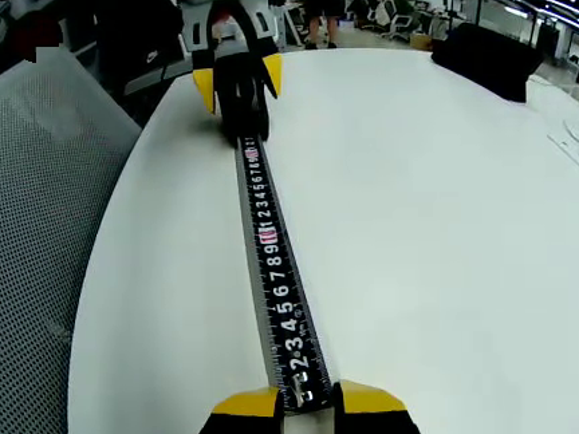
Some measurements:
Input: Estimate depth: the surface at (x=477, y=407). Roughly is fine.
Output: 10 centimetres.
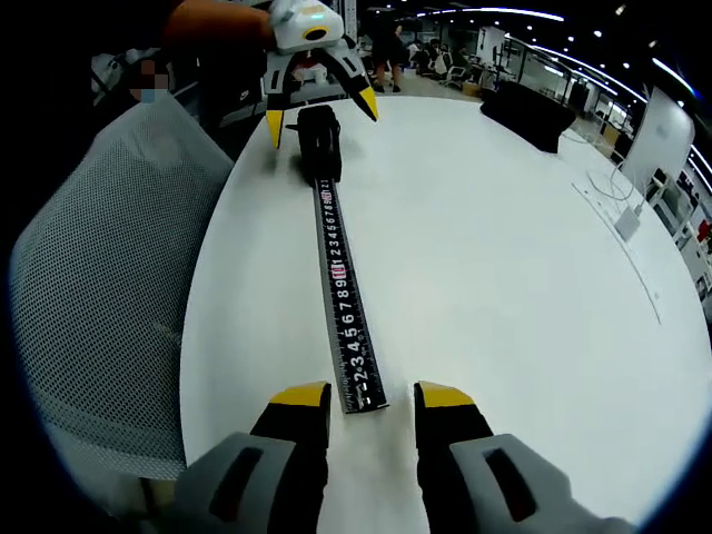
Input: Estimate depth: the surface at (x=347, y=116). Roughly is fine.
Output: 41 centimetres.
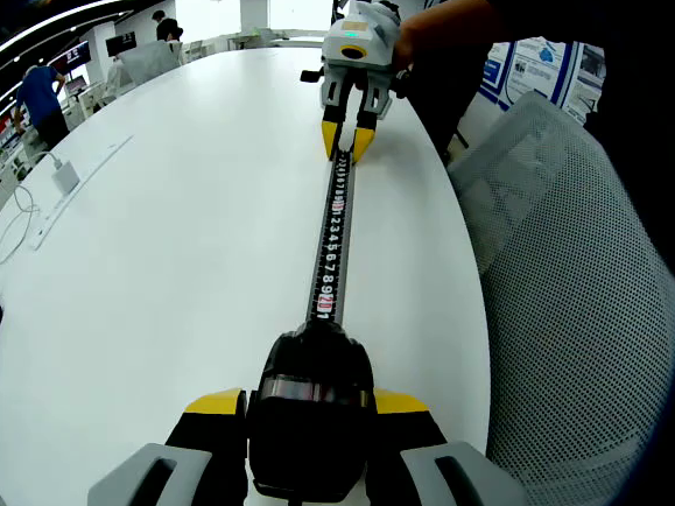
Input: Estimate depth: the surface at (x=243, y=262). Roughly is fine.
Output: 19 centimetres.
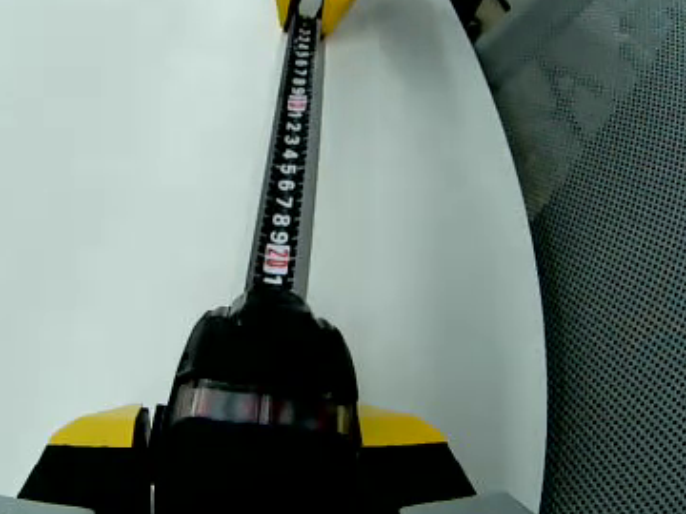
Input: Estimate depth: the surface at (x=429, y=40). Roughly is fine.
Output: 31 centimetres.
